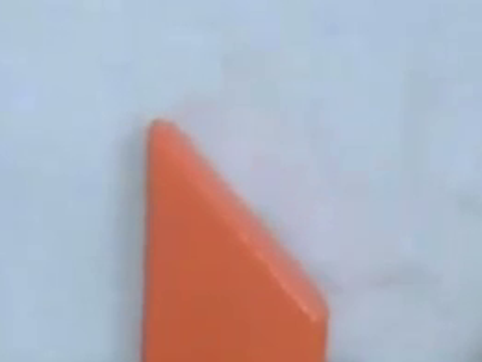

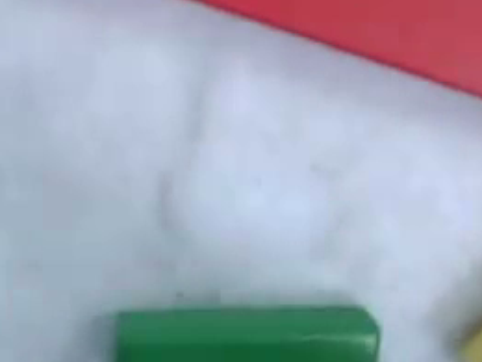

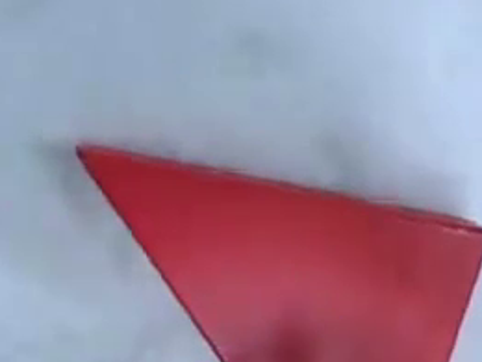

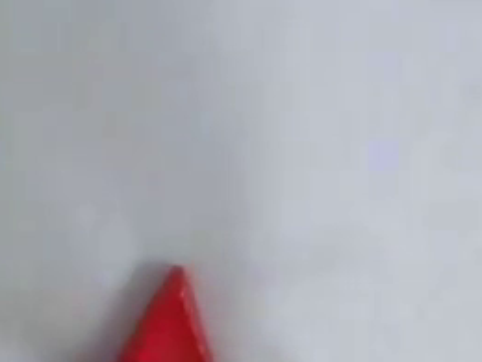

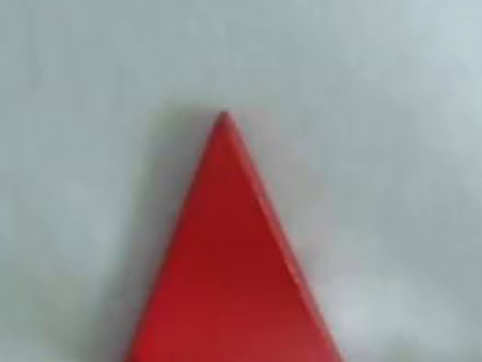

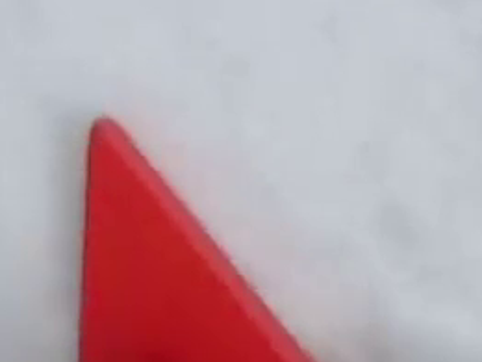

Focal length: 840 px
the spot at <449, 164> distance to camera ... 11.5cm
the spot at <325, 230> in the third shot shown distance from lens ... 13.6cm
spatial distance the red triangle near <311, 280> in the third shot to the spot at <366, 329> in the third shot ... 1.3cm
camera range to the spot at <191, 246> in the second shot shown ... 11.0cm
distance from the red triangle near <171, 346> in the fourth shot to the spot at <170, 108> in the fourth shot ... 3.3cm
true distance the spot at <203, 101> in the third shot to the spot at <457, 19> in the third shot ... 4.4cm
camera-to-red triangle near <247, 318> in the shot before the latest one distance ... 11.1cm
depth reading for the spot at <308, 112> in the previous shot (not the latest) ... 10.6cm
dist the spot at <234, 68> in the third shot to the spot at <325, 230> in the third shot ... 3.0cm
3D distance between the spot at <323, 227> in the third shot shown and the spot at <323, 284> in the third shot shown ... 1.0cm
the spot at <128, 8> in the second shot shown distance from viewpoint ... 10.2cm
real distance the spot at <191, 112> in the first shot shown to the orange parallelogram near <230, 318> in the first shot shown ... 2.7cm
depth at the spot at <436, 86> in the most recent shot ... 11.3cm
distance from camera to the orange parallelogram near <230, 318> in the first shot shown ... 10.9cm
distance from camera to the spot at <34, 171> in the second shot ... 10.6cm
